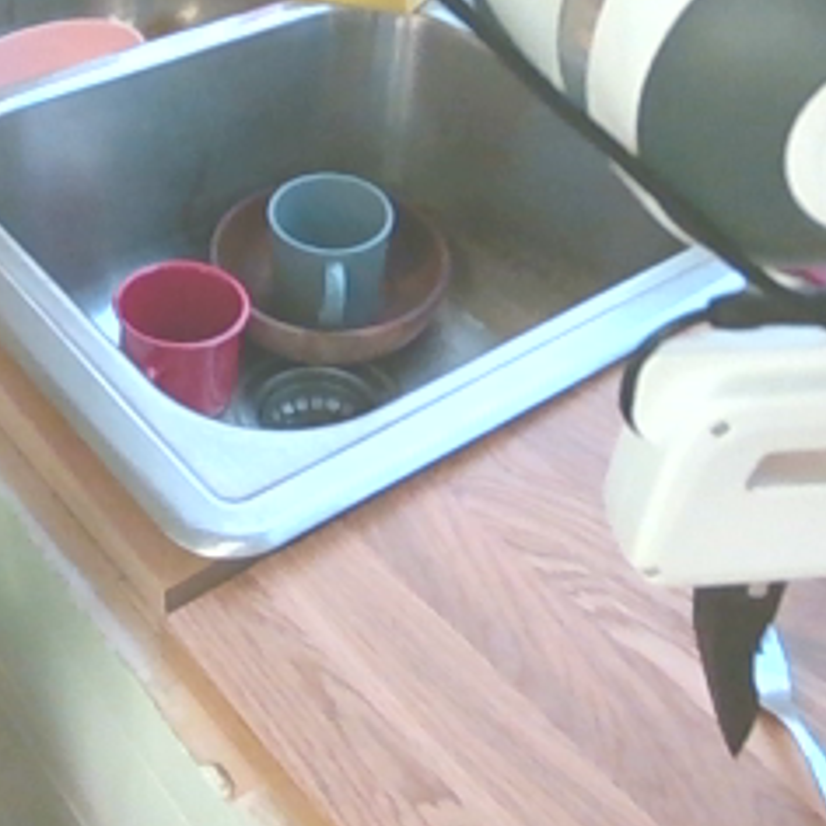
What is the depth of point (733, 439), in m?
0.382
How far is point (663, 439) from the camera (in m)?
0.387
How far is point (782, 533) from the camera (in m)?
0.402
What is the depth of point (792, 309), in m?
0.377
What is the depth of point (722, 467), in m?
0.387
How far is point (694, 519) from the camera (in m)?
0.397
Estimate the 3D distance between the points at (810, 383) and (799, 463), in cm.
2.9
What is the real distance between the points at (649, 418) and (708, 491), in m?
0.026
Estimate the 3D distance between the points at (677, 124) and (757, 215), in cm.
2.7
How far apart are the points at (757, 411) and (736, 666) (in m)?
0.113
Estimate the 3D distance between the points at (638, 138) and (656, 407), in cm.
12.1
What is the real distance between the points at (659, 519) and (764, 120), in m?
0.157
